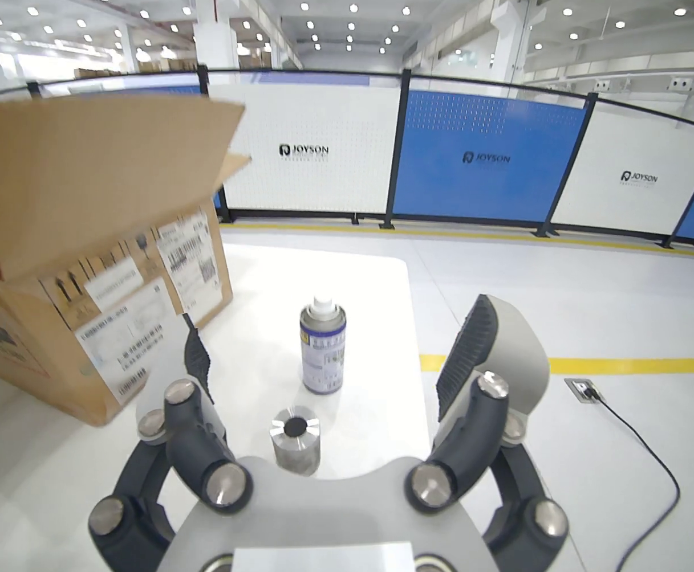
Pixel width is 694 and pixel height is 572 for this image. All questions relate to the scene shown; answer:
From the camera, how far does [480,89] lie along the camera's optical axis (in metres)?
1.990

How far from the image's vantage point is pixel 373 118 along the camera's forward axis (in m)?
2.083

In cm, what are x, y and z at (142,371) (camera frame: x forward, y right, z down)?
(29.1, -22.1, 9.4)

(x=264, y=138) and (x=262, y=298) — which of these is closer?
(x=262, y=298)

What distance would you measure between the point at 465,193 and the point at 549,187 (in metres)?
0.722

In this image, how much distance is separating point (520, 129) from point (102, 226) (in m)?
2.695

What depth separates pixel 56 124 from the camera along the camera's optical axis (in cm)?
13.5

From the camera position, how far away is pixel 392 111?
205.6 cm

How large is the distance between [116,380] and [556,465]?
1125mm

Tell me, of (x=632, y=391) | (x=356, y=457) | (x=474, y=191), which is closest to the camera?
(x=356, y=457)

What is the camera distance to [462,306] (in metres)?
1.495

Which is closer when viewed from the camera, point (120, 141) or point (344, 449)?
point (120, 141)

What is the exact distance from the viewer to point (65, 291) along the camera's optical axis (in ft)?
0.665

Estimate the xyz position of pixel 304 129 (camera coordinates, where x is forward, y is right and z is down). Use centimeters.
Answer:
(211.5, -33.5, -119.7)

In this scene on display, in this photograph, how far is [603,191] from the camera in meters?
2.307

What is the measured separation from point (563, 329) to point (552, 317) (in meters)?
0.089

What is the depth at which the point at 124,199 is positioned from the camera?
0.712 ft
